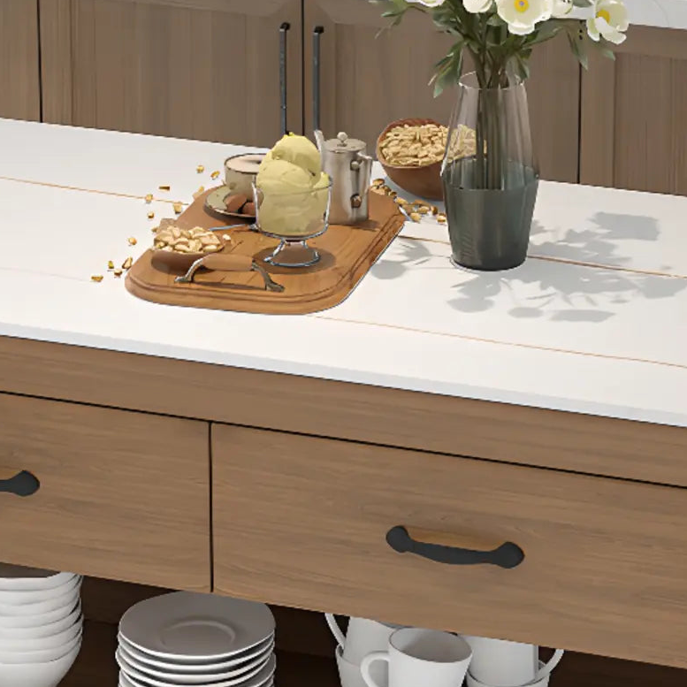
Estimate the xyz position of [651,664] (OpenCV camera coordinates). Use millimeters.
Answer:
(391, 408, 4177)

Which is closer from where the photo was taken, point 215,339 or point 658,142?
point 215,339

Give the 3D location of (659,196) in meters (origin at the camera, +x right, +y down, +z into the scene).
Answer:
(0.42, -0.19, 4.37)

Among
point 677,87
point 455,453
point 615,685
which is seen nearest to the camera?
point 455,453

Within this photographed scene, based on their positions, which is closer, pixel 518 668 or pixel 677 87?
pixel 518 668

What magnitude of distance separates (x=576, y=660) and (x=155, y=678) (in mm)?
570

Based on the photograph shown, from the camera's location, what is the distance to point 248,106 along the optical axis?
20.7ft

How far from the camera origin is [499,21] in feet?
12.1

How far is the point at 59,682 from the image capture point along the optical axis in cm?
422

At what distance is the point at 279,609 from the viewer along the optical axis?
176 inches

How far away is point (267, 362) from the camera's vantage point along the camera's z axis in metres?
3.57

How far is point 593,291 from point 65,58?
2.72 metres

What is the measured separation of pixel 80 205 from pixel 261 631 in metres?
0.60

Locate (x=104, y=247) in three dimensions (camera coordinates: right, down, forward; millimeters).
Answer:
(-295, -119, 4070)

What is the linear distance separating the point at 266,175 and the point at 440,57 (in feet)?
7.24

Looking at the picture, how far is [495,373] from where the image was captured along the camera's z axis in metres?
3.51

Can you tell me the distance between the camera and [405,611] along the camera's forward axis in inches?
143

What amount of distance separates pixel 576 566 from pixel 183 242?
0.68 m

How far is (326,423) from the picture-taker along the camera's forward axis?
3.58m

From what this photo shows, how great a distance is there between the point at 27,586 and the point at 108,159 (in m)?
0.68

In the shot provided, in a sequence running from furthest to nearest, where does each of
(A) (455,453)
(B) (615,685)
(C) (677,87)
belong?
1. (C) (677,87)
2. (B) (615,685)
3. (A) (455,453)

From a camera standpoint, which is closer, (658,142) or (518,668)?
(518,668)

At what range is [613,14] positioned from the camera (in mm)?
3703
